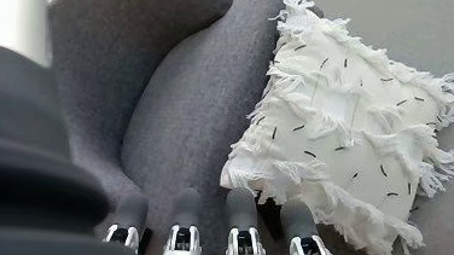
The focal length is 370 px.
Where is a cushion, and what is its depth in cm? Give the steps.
Position in the image: (339, 139)
Endpoints: (264, 95), (444, 183)
Span in pixels = √((444 - 264)² + (183 - 95)²) = 200 px
Actual span ≈ 39.6 cm
Distance from the camera = focal length · actual span / span in pixels = 370 · 39.6 / 200 = 73.3 cm
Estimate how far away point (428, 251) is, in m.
0.724
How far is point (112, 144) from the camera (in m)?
1.215
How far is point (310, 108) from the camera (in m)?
0.681
